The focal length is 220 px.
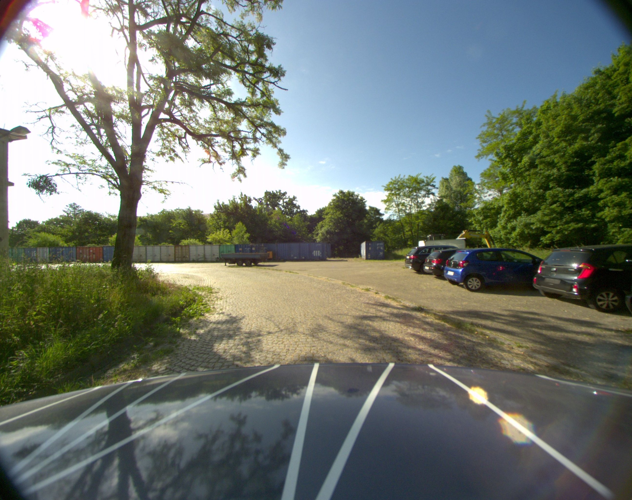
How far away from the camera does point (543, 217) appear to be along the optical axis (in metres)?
17.2

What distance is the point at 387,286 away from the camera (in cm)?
1017

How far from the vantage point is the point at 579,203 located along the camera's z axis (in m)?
17.5

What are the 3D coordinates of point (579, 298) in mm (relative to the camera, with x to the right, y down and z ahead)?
(5933, 1044, 5024)

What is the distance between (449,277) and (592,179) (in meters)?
19.5

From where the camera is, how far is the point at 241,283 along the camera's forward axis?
11722mm

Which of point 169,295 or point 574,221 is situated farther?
point 574,221

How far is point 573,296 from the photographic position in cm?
506

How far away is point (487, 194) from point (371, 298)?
36701mm

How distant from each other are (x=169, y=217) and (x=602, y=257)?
69.3 meters

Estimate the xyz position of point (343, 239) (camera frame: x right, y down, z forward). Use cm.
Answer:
(521, -255, 4458)

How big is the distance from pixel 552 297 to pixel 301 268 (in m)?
16.9

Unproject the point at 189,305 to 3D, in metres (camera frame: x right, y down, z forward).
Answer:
(-3.63, 1.49, 6.27)

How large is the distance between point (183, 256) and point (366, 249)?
89.4 ft

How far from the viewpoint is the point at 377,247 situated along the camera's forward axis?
3006 centimetres

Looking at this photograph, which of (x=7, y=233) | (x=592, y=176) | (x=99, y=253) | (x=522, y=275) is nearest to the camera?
(x=522, y=275)

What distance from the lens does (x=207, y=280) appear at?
44.0ft

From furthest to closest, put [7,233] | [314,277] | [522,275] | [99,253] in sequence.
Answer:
[99,253] → [314,277] → [7,233] → [522,275]

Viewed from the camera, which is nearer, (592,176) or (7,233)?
(7,233)

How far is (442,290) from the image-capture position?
8.91 metres

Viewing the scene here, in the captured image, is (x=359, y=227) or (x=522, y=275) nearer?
(x=522, y=275)

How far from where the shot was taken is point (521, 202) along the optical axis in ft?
65.4

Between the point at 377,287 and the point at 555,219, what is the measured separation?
17.1 metres
